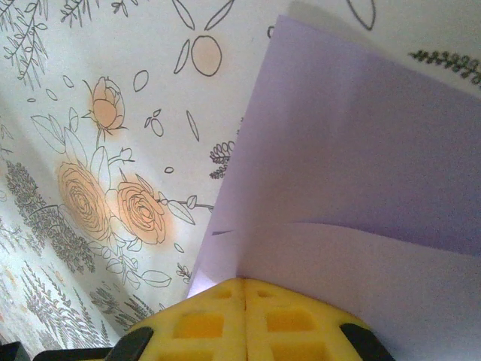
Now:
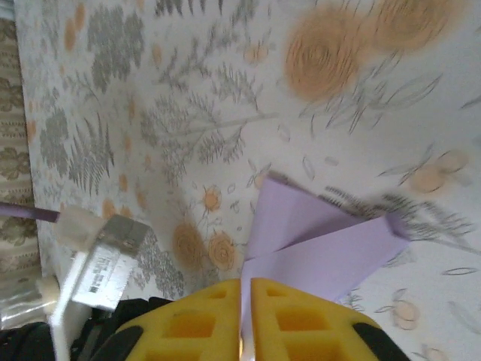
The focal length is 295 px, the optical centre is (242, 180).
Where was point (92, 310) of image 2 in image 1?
out of view
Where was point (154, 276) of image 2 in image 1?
[49, 240]
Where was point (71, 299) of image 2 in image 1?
moved
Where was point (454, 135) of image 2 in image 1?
out of view
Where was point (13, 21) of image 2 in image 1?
out of view
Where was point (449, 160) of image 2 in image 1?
out of view
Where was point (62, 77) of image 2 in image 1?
out of view
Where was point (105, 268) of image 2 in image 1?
out of view
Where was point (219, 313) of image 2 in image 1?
on the gripper
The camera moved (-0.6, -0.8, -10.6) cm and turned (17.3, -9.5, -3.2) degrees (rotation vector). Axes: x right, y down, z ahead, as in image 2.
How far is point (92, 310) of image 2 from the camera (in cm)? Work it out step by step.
In image 1: out of view, so can't triangulate
Estimated depth ≈ 19.1 cm
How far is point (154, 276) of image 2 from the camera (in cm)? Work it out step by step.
In image 1: (49, 240)
Lens distortion: small
Without the rotation = (49, 240) rotated by (-17.3, 9.5, 3.2) degrees = (92, 321)
Shift in x = 92 − 154 = -62 px
Pixels from centre = 92 − 242 = -150 px
Depth = (focal length × move right − pixels from centre × move ahead) / shift = (295 × (-0.6) − (-150) × (-10.6)) / (-62) = (-177 − 1590) / (-62) = -1767 / (-62) = 28.5 cm
